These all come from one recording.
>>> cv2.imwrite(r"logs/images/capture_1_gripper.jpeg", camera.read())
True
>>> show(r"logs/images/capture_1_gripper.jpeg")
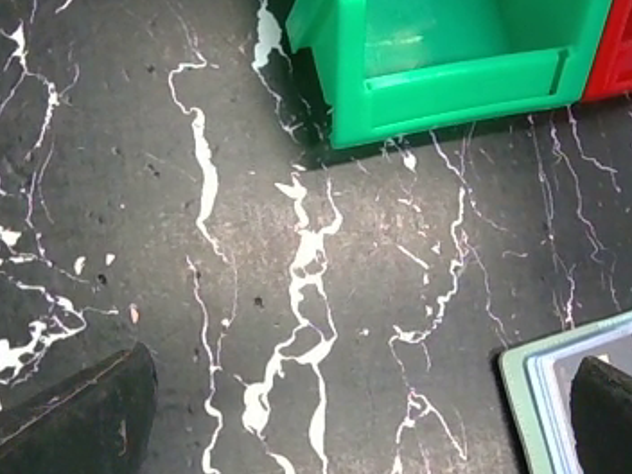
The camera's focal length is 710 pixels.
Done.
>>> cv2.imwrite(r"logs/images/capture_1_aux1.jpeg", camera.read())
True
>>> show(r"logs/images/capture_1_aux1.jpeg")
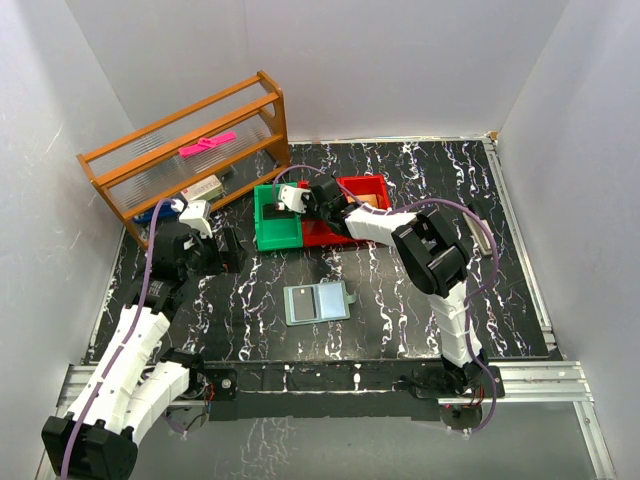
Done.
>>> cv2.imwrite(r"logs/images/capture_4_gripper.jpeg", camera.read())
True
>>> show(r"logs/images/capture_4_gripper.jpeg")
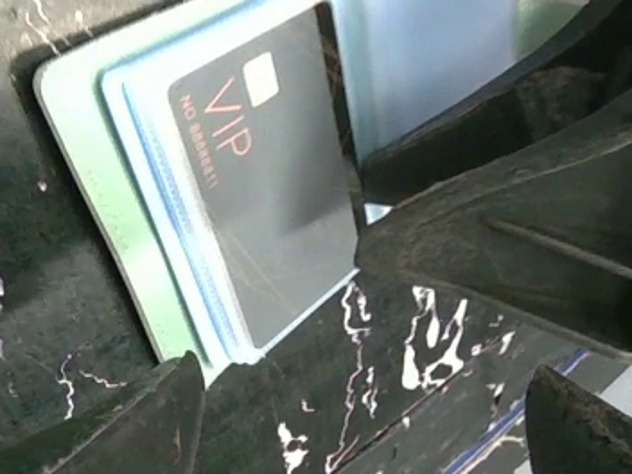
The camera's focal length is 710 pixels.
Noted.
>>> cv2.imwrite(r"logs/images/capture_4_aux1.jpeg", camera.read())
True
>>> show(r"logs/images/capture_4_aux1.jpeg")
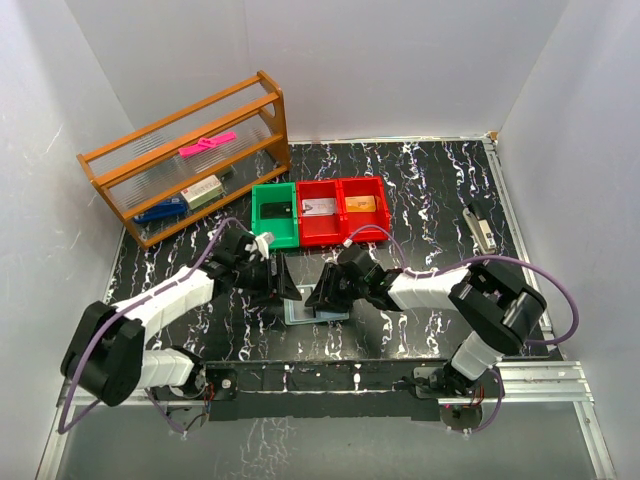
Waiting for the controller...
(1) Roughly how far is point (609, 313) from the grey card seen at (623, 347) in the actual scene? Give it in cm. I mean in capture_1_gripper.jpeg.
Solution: ~2.0 cm
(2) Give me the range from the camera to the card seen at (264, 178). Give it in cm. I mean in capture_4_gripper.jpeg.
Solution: The card seen at (264, 178) sits about 18.9 cm away.
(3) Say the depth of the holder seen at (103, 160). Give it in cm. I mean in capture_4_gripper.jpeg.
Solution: Roughly 16.1 cm from the viewpoint.
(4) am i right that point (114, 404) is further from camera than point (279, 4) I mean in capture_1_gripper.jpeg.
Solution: No
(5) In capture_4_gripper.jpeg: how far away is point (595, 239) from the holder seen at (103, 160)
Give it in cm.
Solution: approx 11.9 cm
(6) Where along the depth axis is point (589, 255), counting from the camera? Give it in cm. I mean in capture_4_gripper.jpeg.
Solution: That's 17.1 cm.
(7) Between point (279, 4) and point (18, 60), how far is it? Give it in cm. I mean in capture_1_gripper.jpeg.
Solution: About 11.2 cm apart.
